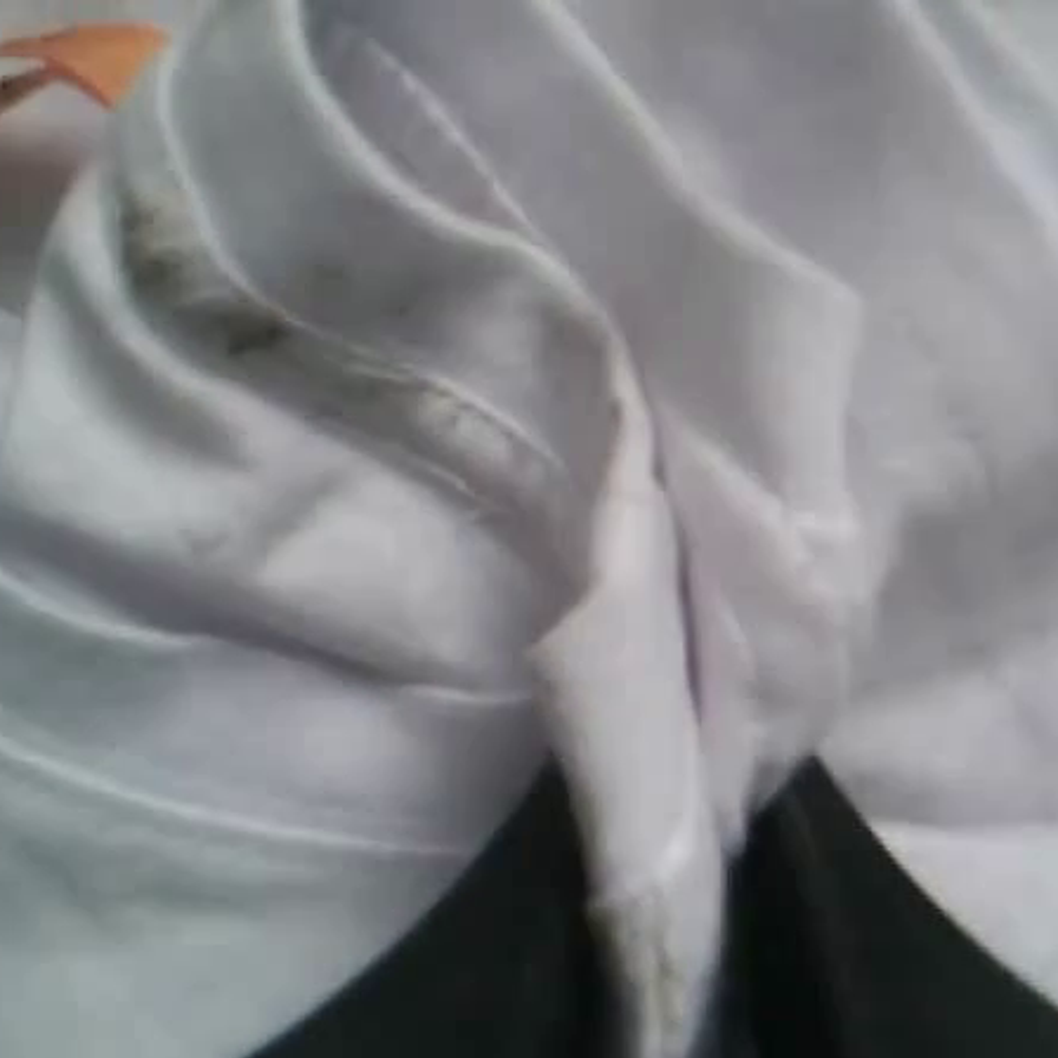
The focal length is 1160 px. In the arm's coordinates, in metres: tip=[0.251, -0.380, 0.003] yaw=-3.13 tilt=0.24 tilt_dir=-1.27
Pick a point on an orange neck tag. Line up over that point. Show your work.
Orange neck tag: pixel (69, 57)
Where the gripper would land: (694, 824)
Error right in the picture ≈ -0.075 m
Error up in the picture ≈ 0.082 m
Picture right, in the arm's axes = (cos(yaw), sin(yaw)) = (cos(-3.13), sin(-3.13)) = (-1.000, -0.012)
Picture up, in the arm's axes = (-sin(yaw), cos(yaw)) = (0.012, -1.000)
Move = error right × picture right + error up × picture up = -0.075 × (-1.000, -0.012) + 0.082 × (0.012, -1.000) = (0.076, -0.081) m
Target = tip + move = (0.251, -0.380) + (0.076, -0.081) = (0.327, -0.461) m
Length of the move = √(0.076² + (-0.081)²) = 0.111 m
Lined up before the move (within 0.02 m)? 0.111 ≥ 0.02, so no
